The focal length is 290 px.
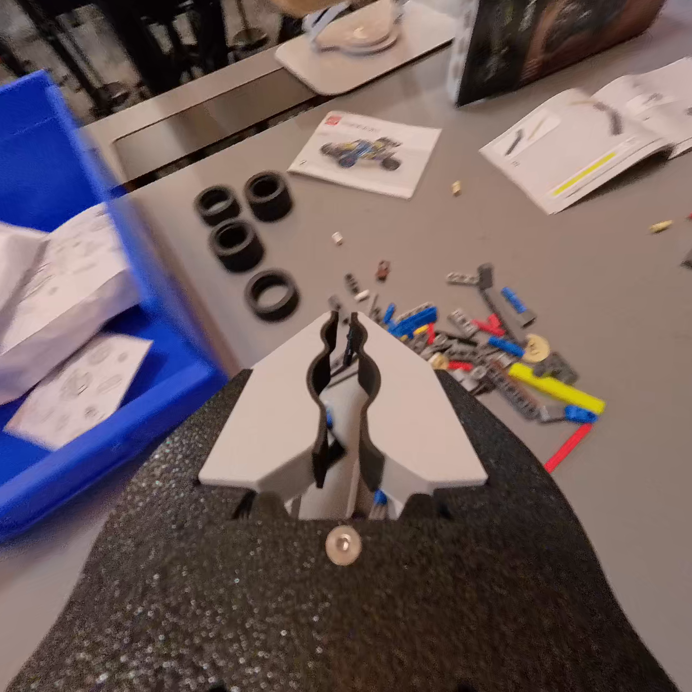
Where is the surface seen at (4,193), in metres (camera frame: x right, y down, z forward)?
(-0.312, -0.139, 0.266)

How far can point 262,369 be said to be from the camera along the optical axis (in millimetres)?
96

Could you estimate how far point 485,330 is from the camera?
21.1 centimetres

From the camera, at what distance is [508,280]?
0.23m

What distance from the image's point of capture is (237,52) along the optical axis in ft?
6.43

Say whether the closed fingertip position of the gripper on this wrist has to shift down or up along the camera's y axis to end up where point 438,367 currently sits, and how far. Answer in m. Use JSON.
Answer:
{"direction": "down", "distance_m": 0.029}

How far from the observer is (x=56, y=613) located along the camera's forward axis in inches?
6.65

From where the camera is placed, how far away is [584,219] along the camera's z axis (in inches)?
9.64

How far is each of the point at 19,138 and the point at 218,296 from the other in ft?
0.71

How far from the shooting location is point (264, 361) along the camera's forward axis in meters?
0.10

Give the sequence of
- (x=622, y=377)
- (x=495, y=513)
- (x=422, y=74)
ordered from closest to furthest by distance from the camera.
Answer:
(x=495, y=513) < (x=622, y=377) < (x=422, y=74)

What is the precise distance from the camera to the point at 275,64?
0.40m

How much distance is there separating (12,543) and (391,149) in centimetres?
44.0

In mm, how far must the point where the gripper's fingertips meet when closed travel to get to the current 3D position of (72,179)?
332

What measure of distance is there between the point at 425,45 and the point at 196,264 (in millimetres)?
411

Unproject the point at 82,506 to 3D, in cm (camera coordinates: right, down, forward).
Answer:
(-17.4, 10.6, 19.2)

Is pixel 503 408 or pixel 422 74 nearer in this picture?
pixel 503 408

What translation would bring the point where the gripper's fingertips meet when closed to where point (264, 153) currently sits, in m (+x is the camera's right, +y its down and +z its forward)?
(-0.092, -0.201, 0.173)

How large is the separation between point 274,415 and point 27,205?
0.38 metres

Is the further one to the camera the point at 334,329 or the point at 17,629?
the point at 17,629

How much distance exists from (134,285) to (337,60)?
1.312 ft

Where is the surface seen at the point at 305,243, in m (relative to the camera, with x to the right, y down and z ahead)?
(-0.037, -0.094, 0.266)

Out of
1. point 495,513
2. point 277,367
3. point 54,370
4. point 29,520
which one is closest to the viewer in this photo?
point 495,513

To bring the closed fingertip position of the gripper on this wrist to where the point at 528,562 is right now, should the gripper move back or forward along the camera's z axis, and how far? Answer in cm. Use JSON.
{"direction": "back", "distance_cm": 10.1}

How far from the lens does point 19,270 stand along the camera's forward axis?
228 millimetres

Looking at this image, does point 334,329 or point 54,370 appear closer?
point 334,329

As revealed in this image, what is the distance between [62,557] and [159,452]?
0.664ft
